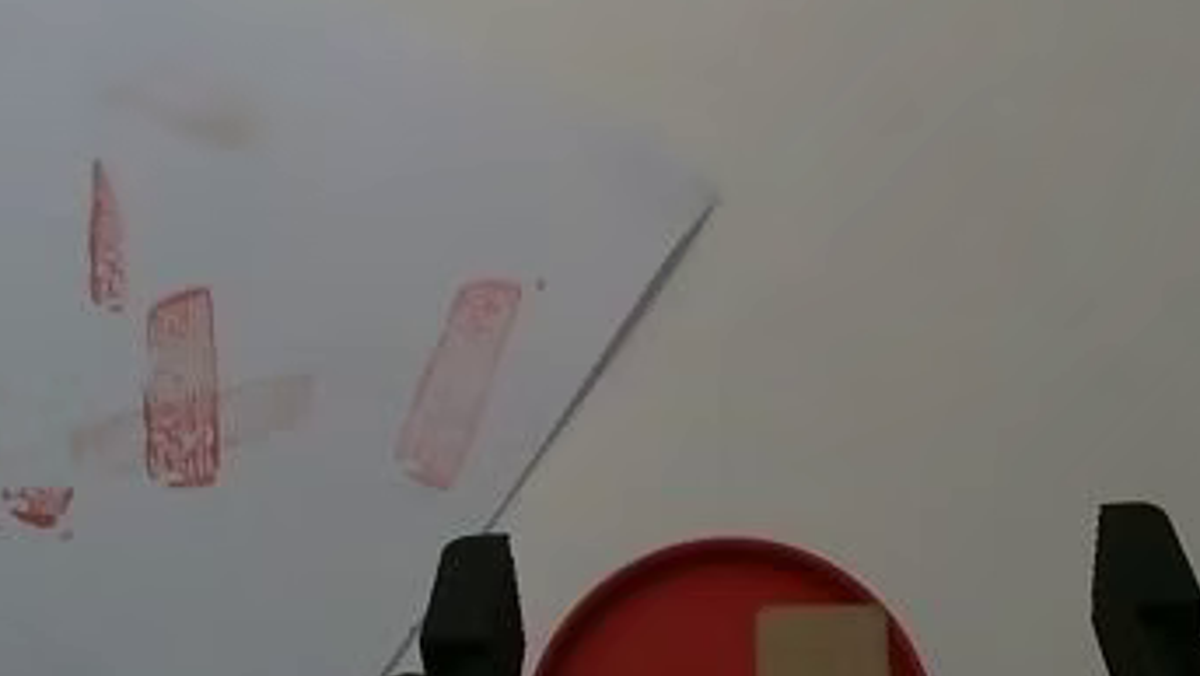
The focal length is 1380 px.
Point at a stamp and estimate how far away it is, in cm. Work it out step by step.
Position in the image: (460, 380)
Edges: (419, 483), (492, 282)
Span in the image = sqrt((492 - 419)^2 + (483 - 282)^2) = 214 px
Physical span ≈ 4.2 cm
Depth = focal length * physical span / span in the image = 1380 * 4.2 / 214 = 27.1 cm
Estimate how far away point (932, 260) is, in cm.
28.0
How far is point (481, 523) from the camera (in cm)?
24.3
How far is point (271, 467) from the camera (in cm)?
24.7
